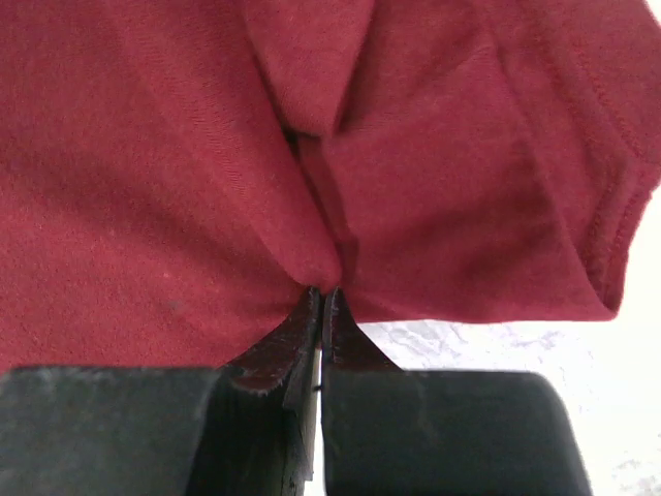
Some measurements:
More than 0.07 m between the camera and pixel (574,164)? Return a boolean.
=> true
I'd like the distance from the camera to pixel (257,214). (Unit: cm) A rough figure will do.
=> 13 cm or so.
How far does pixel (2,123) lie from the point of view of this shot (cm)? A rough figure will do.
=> Depth: 12 cm.
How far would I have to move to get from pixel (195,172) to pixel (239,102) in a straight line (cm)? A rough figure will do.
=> approx 3 cm
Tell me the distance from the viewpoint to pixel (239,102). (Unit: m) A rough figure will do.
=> It's about 0.12 m away.
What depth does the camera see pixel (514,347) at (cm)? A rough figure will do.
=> The camera is 17 cm from pixel (514,347).
